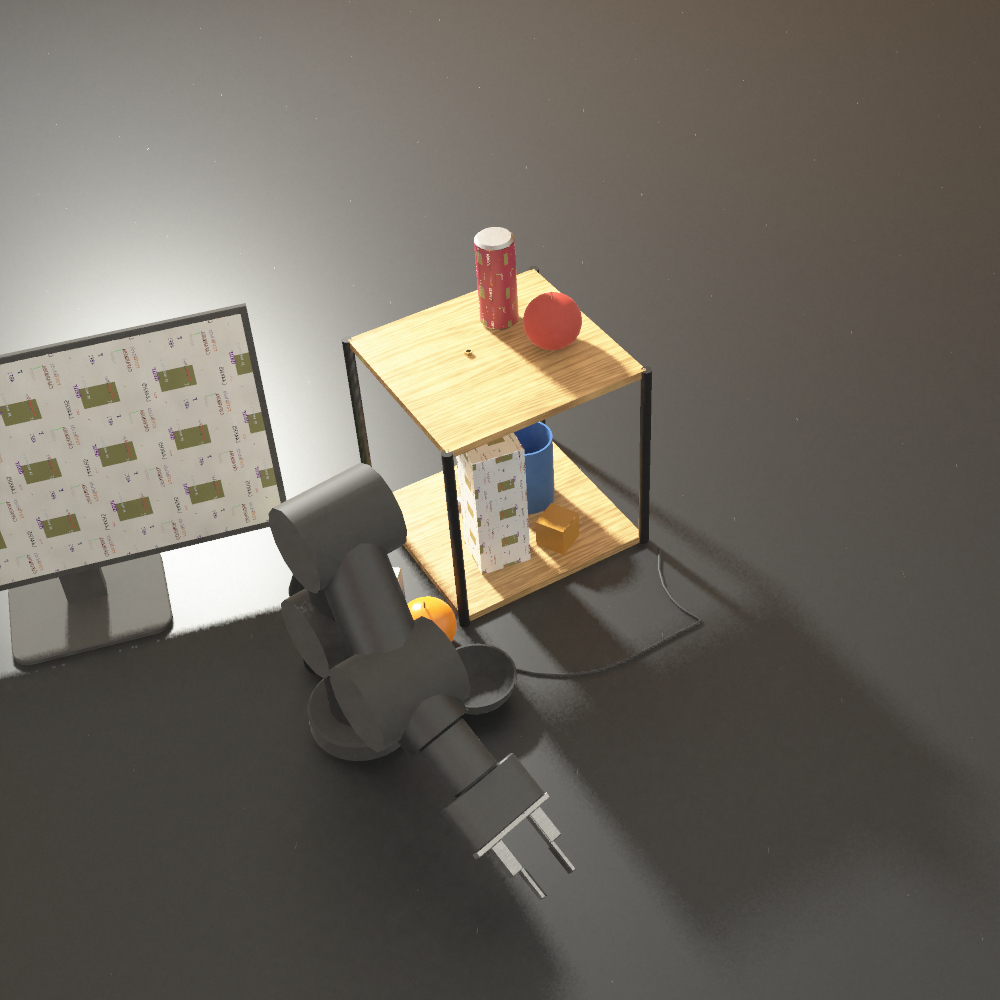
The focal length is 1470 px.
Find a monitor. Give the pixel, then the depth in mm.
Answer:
(125, 473), 1941 mm

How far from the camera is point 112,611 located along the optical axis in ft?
6.753

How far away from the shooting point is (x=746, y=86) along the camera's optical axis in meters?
3.099

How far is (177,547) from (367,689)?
60.1cm

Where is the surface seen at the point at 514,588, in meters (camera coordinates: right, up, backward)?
(0.020, -0.123, -2.047)

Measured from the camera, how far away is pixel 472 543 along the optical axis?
2068 millimetres

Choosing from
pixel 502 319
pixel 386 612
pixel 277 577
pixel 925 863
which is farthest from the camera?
pixel 277 577

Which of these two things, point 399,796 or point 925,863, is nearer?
point 925,863

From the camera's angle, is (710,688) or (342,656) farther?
(710,688)

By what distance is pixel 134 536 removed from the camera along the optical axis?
6.610ft

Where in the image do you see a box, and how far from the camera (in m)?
[495, 503], 1.989 m

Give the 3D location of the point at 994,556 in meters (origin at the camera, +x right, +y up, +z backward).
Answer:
(0.692, -0.079, -2.058)

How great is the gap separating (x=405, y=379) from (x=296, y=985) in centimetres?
76.1

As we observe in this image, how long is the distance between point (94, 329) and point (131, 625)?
0.747m

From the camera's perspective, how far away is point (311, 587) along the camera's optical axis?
1.631 metres

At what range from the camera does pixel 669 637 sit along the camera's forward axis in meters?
1.974

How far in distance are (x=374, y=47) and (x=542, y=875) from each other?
86.67 inches

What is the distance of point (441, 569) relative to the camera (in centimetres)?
208.2

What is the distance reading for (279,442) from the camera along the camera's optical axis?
7.627 ft
